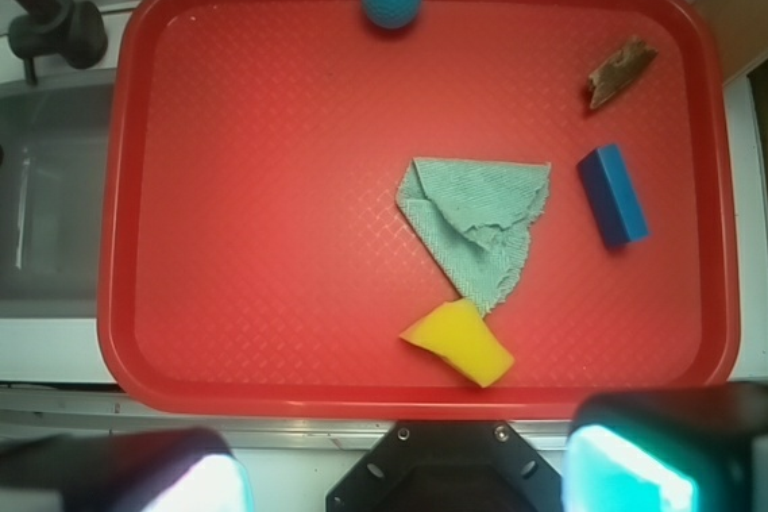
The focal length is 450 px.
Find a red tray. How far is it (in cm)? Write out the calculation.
Position in the image: (265, 276)
Edge pixels: (107, 195), (730, 195)
Size in pixels = 730 - 107 = 623 px
Actual size ~ 40.5 cm
Depth = focal length * actual size / size in pixels = 450 * 40.5 / 623 = 29.3 cm
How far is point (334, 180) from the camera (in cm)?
29.0
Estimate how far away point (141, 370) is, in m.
0.273
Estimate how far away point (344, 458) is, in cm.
28.0
